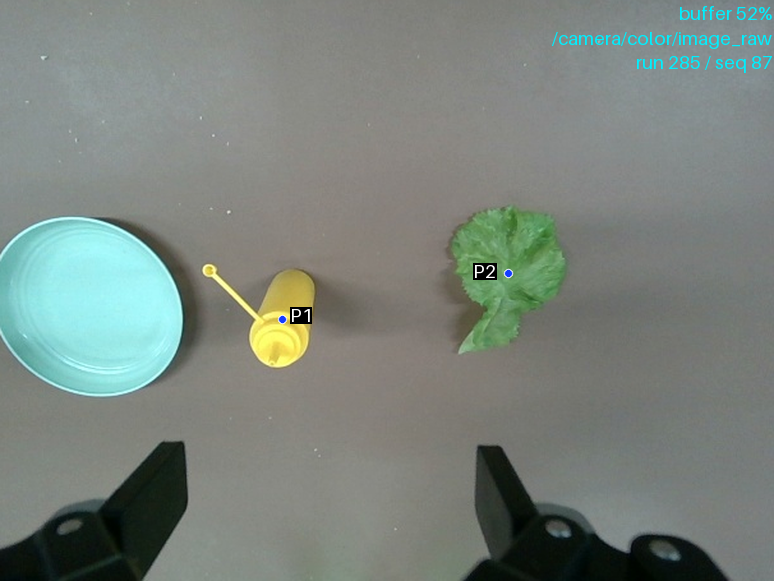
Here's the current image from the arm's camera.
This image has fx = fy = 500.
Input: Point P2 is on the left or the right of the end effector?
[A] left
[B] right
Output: B
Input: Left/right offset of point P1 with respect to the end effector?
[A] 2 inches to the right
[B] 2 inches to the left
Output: B
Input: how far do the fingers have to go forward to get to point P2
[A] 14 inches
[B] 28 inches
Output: A
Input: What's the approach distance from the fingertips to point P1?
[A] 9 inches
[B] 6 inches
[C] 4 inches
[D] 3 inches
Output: A
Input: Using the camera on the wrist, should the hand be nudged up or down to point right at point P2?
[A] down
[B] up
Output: B
